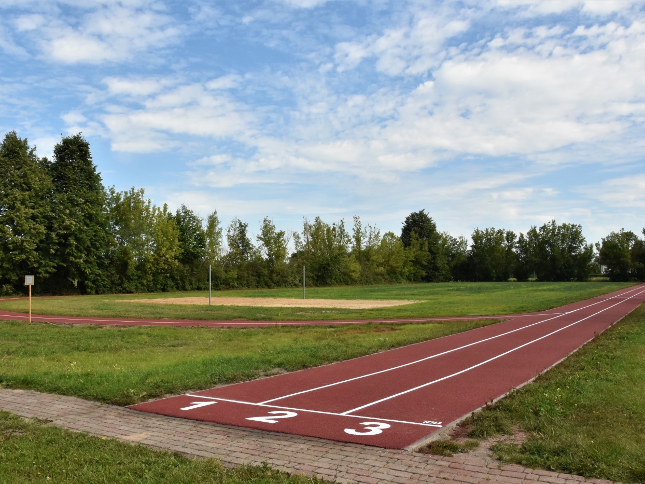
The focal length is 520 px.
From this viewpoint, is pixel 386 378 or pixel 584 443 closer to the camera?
pixel 584 443

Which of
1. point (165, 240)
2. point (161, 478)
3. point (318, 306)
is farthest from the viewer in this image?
point (165, 240)

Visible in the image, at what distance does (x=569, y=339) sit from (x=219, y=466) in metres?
14.9

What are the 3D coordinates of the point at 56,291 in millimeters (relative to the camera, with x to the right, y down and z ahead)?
(-27534, 5104, 53313)

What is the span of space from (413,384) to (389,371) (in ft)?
4.42

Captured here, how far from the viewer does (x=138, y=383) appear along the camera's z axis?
9.57 m

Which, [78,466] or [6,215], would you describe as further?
[6,215]

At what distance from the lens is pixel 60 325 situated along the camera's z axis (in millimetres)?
22496

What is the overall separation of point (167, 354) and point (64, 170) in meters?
48.6

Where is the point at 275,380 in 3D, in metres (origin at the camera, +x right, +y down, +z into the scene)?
(-0.95, 2.78, 10.44)

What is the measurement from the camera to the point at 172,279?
6541 centimetres

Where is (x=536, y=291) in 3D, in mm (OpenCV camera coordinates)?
(23714, 5522, 58436)

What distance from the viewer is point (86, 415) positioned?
7.74m

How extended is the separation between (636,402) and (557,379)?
81.5 inches

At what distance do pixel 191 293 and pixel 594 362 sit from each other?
167 feet

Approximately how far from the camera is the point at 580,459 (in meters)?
5.67

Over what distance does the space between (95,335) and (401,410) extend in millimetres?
13688

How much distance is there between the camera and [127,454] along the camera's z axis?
5.76m

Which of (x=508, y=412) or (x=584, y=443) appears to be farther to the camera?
(x=508, y=412)

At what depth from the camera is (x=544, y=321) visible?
2305 centimetres

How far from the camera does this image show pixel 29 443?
6.10 m

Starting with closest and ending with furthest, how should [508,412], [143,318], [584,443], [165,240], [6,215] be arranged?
[584,443]
[508,412]
[143,318]
[6,215]
[165,240]

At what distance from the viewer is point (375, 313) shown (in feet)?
95.3
